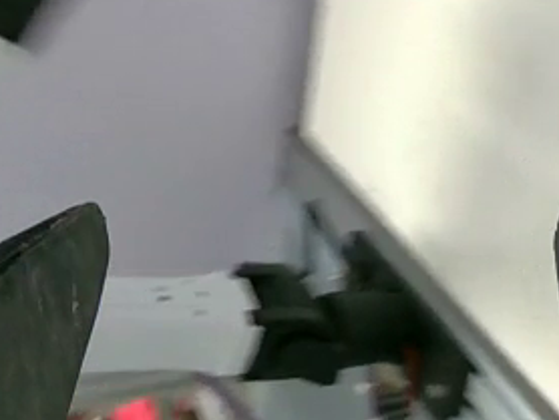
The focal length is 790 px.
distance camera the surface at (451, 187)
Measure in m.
0.589
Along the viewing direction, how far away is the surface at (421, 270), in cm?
64.1
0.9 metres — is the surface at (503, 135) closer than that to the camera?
Yes
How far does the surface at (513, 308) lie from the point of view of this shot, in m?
0.530
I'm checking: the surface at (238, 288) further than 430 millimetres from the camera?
Yes
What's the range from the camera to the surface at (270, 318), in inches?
23.2
